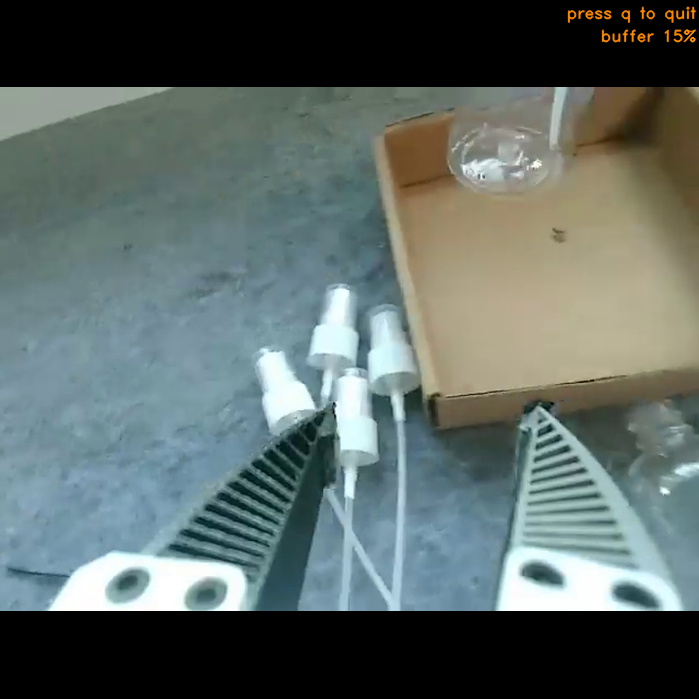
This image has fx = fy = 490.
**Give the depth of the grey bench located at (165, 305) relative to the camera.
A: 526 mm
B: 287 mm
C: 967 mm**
B: 287 mm

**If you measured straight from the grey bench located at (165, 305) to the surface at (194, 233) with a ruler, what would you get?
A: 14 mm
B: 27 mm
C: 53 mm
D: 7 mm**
C: 53 mm

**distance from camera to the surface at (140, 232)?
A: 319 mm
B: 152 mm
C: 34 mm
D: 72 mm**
A: 319 mm

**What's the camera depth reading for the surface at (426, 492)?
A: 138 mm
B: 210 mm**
B: 210 mm

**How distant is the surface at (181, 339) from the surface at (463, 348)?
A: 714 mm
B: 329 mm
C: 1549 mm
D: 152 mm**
D: 152 mm

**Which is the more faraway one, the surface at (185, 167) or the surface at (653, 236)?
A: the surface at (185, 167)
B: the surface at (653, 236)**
A: the surface at (185, 167)

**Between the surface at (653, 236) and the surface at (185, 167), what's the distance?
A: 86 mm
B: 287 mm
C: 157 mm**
B: 287 mm

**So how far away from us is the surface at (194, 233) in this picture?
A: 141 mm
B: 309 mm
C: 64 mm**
B: 309 mm

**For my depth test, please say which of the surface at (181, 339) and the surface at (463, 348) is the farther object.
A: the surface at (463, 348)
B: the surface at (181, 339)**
B: the surface at (181, 339)

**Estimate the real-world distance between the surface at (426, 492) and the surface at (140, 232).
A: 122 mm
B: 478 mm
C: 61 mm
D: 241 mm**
D: 241 mm

